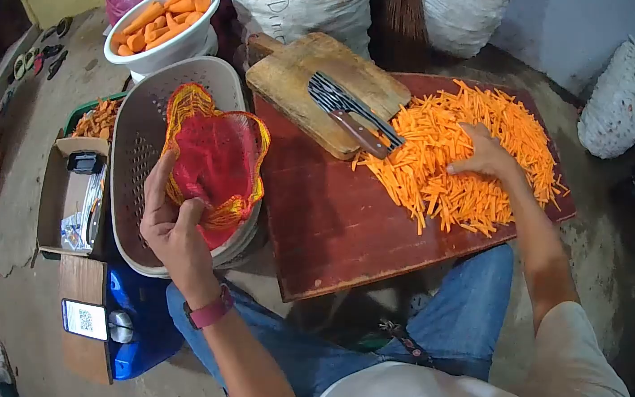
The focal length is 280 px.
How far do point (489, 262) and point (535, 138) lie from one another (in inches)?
14.76

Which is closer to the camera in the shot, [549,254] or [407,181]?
[549,254]

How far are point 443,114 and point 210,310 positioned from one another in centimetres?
56.9

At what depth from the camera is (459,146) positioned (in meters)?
0.498

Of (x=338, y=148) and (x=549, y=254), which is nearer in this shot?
(x=549, y=254)

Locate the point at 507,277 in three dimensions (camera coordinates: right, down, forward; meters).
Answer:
(0.408, 0.165, 0.474)

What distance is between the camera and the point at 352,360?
16.61 inches

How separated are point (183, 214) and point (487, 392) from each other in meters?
0.408

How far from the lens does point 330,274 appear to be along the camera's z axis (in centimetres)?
44.2

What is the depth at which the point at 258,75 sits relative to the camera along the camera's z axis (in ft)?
1.725

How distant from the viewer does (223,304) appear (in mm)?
317

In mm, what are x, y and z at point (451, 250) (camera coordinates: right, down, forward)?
(255, 97, 473)

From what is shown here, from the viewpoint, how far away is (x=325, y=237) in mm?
454

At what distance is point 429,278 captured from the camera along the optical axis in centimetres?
94.0

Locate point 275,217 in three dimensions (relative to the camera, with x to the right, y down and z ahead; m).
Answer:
(-0.072, 0.030, 0.460)

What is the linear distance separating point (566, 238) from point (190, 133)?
1.686 m

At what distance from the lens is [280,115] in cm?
52.7

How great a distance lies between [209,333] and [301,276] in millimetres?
180

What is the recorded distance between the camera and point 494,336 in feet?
1.353

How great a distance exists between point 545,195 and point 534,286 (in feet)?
1.283
